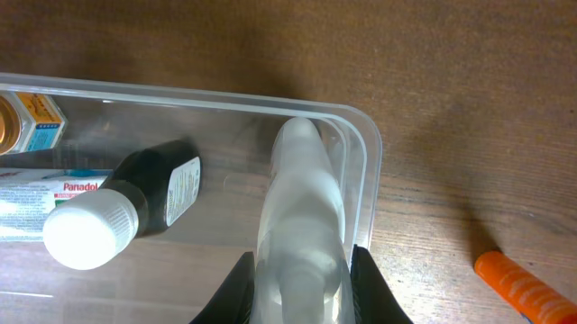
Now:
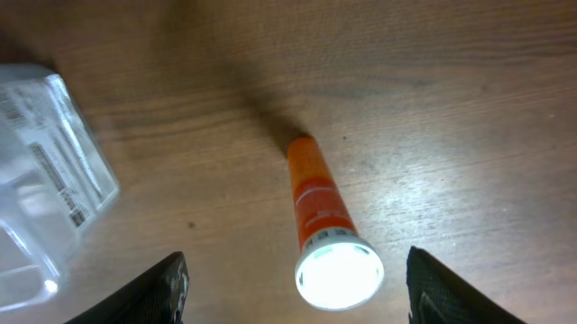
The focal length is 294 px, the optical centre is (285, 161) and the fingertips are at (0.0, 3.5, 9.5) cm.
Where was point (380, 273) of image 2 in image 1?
out of view
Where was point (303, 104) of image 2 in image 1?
[510, 224]
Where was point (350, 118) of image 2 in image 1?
[543, 248]
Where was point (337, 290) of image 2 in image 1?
out of view
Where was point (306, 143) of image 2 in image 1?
[503, 258]
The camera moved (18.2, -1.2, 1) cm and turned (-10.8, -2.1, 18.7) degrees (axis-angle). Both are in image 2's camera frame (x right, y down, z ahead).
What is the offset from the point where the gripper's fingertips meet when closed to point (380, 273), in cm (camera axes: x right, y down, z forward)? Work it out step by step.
Same point in image 1: out of view, so can't triangulate
Estimated depth ≈ 11.1 cm
Right of the camera = (x − centre x) × depth / focal length = (380 − 285) × 11.1 / 294 = 3.6 cm
Down from the camera = (y − centre y) × depth / focal length = (273 − 161) × 11.1 / 294 = 4.2 cm
From the fingertips = (right, down, depth) − fingertips = (3.6, 4.2, 11.1) − (0.0, 3.5, 9.5) = (3.6, 0.7, 1.6) cm
Would the fingertips close on that exact spot? maybe
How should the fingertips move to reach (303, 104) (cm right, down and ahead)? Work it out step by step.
Same point in image 1: (510, 224)
Lens distortion: small
With the camera's turn undone = (510, 224) rotated by (10.8, 2.1, -18.7) degrees = (527, 91)
Parallax in x = 527 − 303 = 224 px
Pixels from centre = 527 − 285 = 242 px
Depth = (focal length × move right − pixels from centre × move ahead) / parallax = (294 × 18.2 − 242 × 1) / 224 = (5350.8 − 242) / 224 = 5108.8 / 224 = 22.8 cm
Right of the camera = (x − centre x) × depth / focal length = (303 − 285) × 22.8 / 294 = 1.4 cm
Down from the camera = (y − centre y) × depth / focal length = (104 − 161) × 22.8 / 294 = -4.4 cm
From the fingertips = (right, down, depth) − fingertips = (1.4, -4.4, 22.8) − (0.0, 3.5, 9.5) = (1.4, -7.9, 13.3) cm
Would the fingertips close on that exact spot? no
